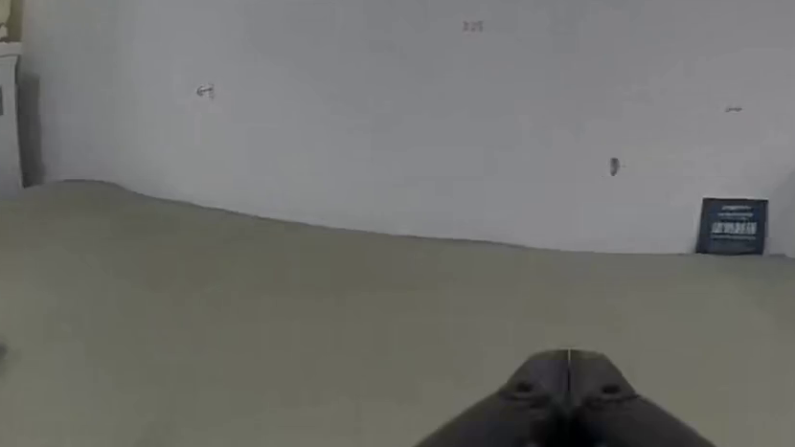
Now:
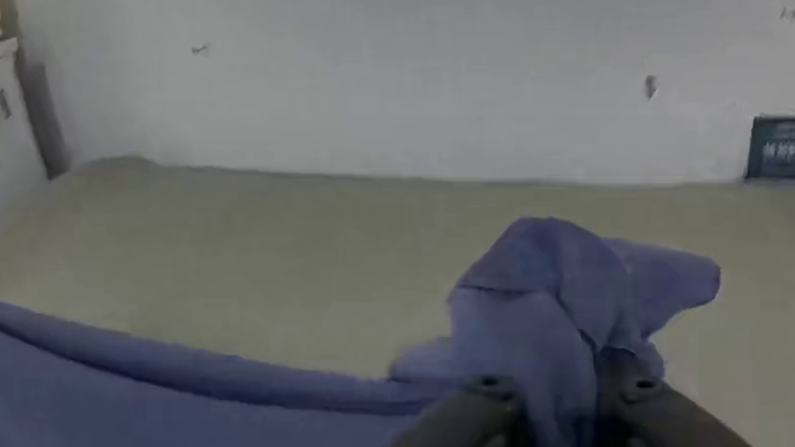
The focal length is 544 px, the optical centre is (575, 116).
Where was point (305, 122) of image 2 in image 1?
[305, 170]
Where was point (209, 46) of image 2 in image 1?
[226, 88]
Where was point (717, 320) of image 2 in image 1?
[681, 340]
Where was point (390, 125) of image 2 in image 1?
[384, 182]
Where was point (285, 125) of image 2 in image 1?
[286, 172]
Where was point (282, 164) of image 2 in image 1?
[275, 208]
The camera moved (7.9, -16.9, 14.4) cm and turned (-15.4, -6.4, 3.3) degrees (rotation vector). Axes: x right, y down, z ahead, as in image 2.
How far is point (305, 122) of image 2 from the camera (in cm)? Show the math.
Same point in image 1: (305, 170)
Lens distortion: too large to triangulate
Estimated depth ~ 102.8 cm
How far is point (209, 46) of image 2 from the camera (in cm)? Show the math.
Same point in image 1: (226, 88)
Lens distortion: too large to triangulate
Estimated depth ~ 95.7 cm
